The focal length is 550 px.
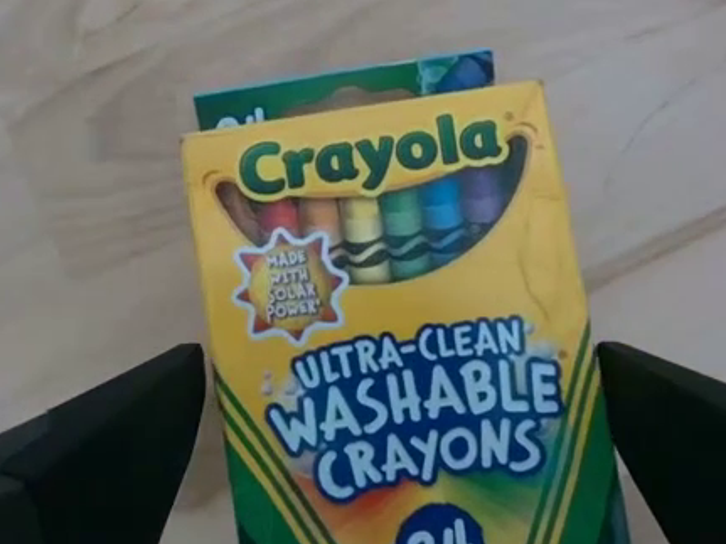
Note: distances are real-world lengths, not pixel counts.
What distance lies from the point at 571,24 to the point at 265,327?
0.351 ft

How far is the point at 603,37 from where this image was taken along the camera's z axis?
0.136 meters

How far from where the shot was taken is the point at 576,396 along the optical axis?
98 millimetres

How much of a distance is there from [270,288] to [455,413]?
40 millimetres

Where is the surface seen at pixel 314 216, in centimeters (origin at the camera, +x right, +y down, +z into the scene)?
(-0.9, -1.0, 10.0)

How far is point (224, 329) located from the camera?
3.83 inches

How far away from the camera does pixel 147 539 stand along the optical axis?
84mm

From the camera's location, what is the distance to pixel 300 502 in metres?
0.092

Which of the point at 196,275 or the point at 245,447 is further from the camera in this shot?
the point at 196,275

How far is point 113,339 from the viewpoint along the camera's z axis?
0.406 ft

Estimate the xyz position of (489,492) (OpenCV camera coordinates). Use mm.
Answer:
(22, 39, 95)

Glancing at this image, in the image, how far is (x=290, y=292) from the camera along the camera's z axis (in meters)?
0.098

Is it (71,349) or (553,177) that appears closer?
(553,177)

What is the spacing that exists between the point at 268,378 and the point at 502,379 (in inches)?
1.64

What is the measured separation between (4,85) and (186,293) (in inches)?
2.60

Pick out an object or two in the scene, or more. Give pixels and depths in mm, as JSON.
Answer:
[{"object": "crayon box", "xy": [389, 304], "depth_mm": 99}]

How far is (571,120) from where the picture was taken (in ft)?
0.439
